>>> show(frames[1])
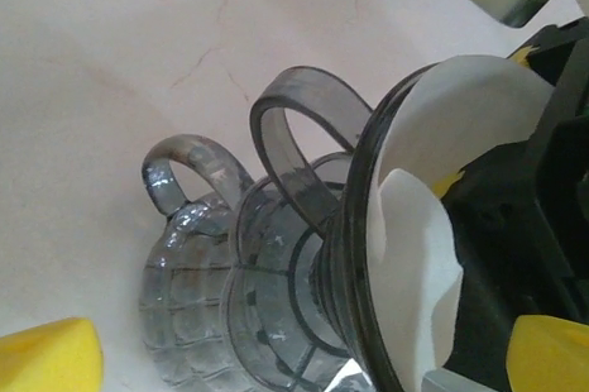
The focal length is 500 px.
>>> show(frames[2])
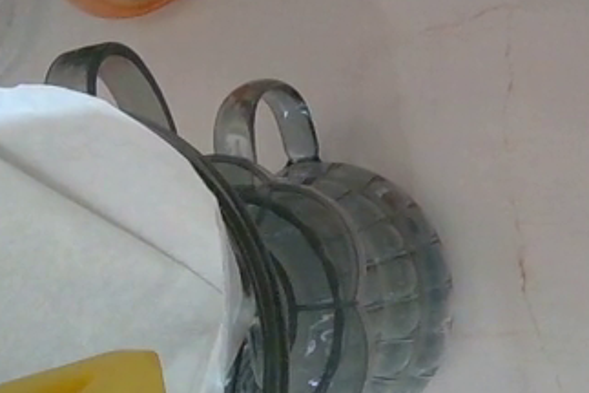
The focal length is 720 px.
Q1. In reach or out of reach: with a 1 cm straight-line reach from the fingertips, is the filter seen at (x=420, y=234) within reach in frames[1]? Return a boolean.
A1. False

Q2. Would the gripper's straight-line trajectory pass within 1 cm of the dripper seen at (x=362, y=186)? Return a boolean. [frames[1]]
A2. False

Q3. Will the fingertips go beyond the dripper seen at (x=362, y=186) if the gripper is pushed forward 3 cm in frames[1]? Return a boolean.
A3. True

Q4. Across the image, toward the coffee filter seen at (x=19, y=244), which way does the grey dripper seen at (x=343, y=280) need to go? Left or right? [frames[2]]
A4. Left

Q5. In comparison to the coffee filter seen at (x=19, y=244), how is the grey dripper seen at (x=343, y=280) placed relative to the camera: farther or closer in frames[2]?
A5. Farther

